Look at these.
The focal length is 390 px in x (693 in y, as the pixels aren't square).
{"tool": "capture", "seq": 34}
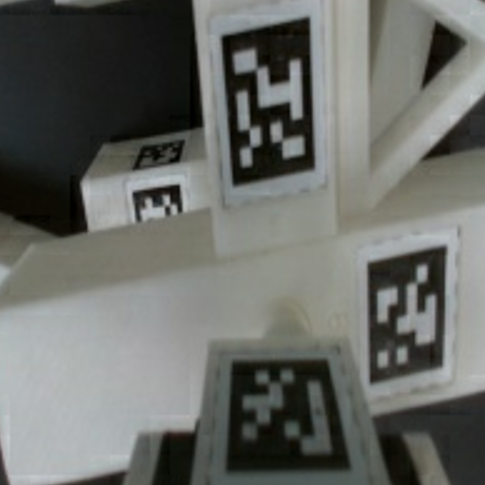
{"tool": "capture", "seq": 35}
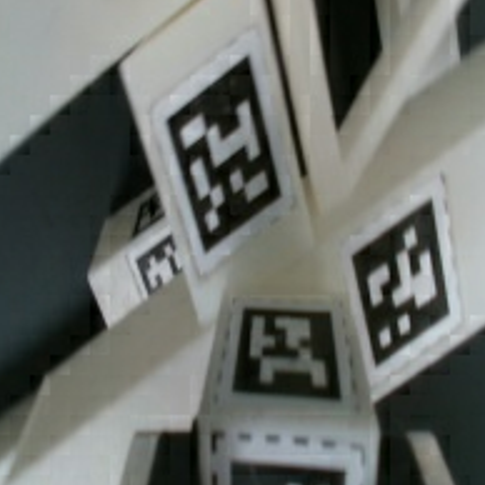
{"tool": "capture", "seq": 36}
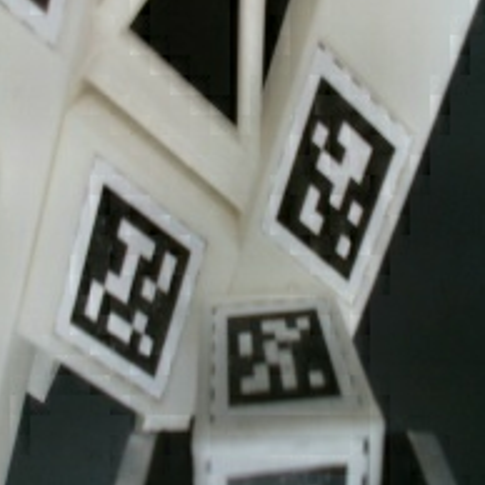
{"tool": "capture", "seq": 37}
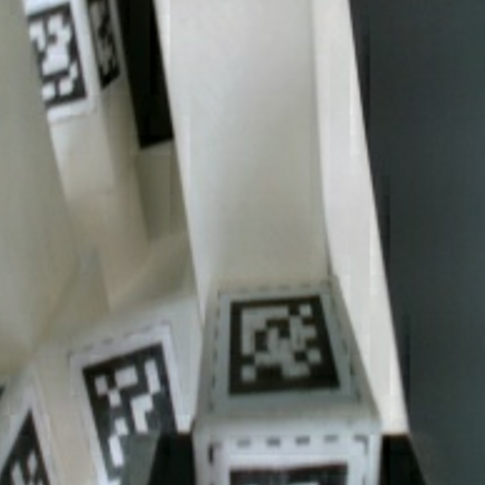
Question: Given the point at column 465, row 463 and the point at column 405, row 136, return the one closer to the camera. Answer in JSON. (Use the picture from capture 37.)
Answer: {"answer": "point at column 405, row 136"}

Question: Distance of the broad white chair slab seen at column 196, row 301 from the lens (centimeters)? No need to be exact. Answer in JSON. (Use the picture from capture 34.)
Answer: {"answer_cm": 9}

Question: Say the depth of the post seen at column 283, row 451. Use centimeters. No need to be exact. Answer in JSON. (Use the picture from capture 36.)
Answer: {"answer_cm": 6}

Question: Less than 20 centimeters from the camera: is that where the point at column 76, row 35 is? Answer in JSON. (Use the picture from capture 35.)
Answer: {"answer": true}

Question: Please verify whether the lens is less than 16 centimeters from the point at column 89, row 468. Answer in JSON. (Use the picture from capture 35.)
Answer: {"answer": true}

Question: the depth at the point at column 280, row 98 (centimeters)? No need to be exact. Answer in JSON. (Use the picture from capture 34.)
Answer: {"answer_cm": 8}

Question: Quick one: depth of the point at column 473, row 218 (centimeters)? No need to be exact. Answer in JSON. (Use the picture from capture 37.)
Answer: {"answer_cm": 19}

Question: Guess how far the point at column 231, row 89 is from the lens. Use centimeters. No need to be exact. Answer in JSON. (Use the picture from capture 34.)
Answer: {"answer_cm": 8}

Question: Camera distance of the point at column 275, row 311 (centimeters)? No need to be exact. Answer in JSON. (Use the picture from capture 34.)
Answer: {"answer_cm": 9}

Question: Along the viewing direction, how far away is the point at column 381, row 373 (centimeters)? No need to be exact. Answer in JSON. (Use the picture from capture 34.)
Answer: {"answer_cm": 9}

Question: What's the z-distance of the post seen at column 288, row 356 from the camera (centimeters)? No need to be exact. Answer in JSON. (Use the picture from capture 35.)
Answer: {"answer_cm": 7}

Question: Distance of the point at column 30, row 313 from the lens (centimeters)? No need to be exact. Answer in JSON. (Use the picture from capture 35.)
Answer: {"answer_cm": 21}

